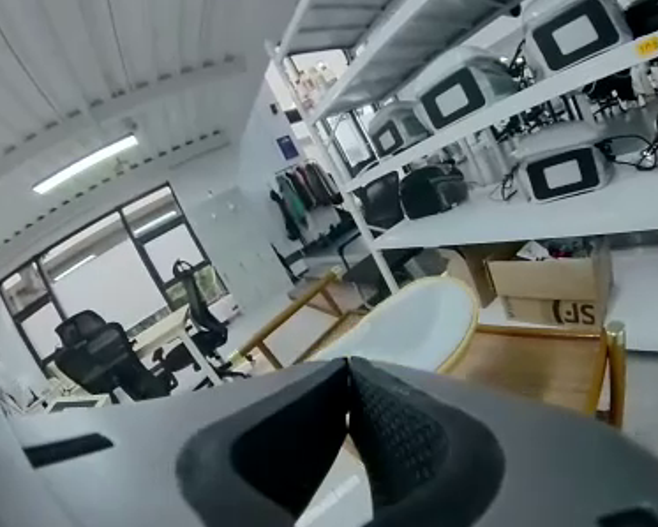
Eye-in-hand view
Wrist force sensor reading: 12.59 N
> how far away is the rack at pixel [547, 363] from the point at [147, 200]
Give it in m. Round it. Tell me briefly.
Somewhere around 5.1 metres.
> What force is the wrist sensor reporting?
The wrist sensor is reporting 12.59 N.
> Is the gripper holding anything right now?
No, the gripper isn't holding anything.
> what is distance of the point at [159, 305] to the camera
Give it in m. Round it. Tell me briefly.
About 4.1 metres.
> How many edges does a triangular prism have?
A triangular prism has nine edges.
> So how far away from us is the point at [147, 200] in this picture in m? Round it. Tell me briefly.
Approximately 4.0 metres.
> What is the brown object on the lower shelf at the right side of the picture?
A cardboard box.
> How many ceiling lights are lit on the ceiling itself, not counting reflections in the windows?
There is one lit ceiling light.
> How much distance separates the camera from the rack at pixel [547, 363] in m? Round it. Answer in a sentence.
I'd say 0.3 metres.
